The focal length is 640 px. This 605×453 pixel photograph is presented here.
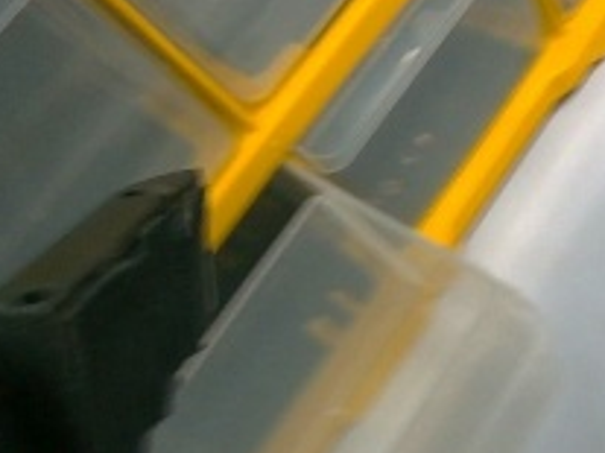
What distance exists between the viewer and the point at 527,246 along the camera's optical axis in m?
0.249

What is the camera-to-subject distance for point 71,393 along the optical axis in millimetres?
68

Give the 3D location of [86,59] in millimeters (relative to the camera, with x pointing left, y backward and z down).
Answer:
(49, -153, -38)

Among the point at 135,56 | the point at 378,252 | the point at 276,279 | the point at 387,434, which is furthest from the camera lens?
the point at 387,434

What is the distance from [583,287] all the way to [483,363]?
4.8 centimetres

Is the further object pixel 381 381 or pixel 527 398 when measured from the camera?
pixel 381 381

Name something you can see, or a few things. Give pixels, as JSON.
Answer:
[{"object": "clear drawer", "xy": [331, 372]}]

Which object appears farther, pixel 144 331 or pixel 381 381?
pixel 381 381

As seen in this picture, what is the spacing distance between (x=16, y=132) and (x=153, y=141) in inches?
1.25

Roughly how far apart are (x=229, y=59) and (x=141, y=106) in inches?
1.04

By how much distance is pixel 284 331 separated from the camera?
221 millimetres

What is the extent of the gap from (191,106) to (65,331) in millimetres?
116

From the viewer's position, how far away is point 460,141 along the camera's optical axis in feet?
0.810

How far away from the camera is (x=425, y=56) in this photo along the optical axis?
0.198 m

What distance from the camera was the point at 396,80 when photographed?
0.646ft

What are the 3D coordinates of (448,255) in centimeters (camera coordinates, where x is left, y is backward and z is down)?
(-5.9, -25.2, 1.2)

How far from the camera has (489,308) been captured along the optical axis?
0.812ft

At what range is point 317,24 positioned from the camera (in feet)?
0.608
